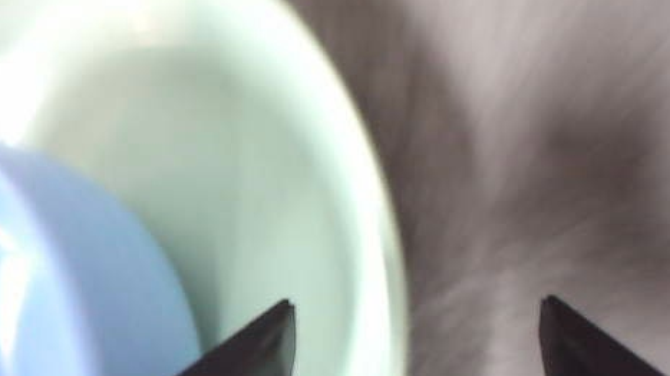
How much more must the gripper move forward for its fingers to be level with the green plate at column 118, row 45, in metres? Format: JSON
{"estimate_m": 0.099}
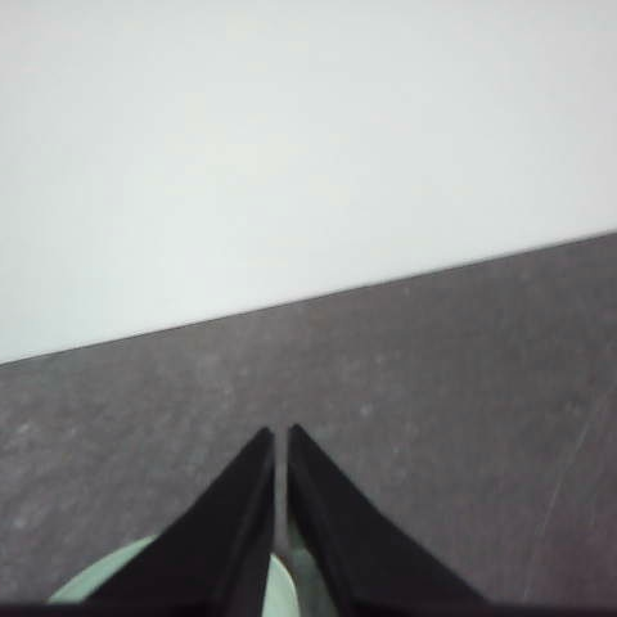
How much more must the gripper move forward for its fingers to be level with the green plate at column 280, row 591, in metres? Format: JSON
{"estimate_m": 0.165}
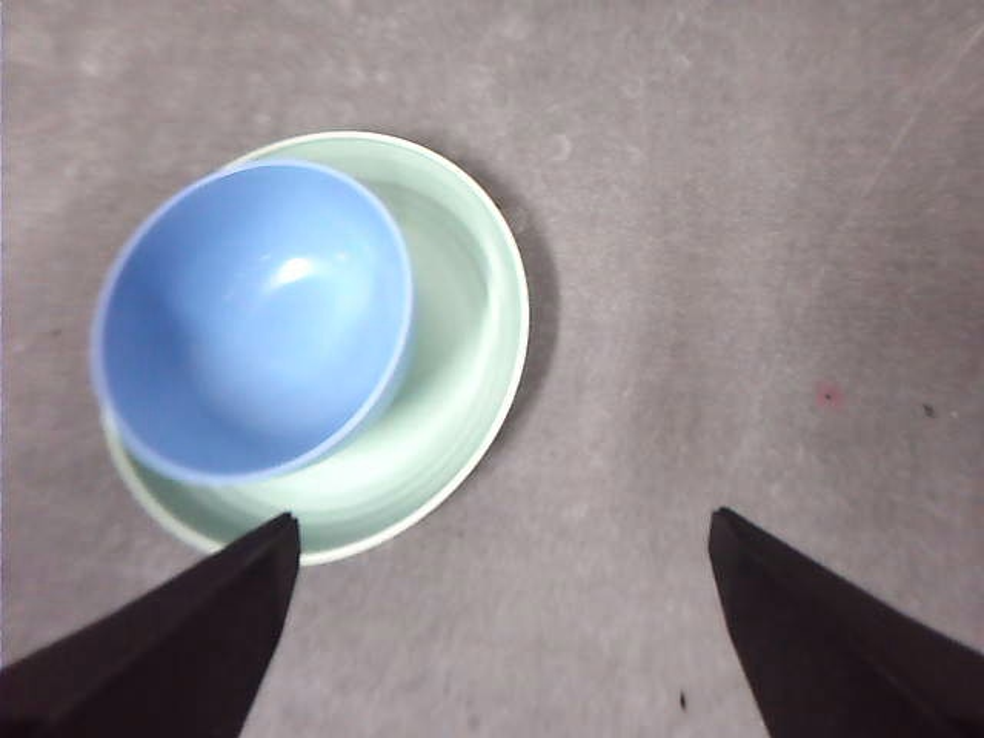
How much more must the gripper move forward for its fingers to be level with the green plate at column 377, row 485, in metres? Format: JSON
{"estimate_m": 0.161}
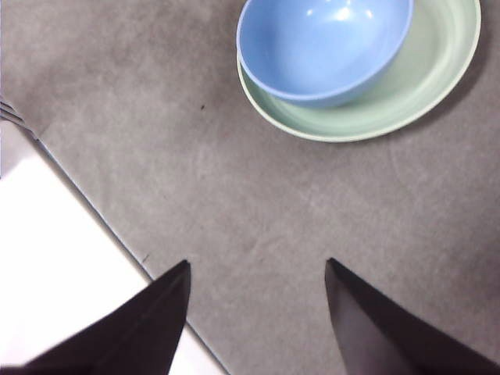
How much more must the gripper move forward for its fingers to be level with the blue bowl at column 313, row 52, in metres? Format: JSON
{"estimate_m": 0.250}
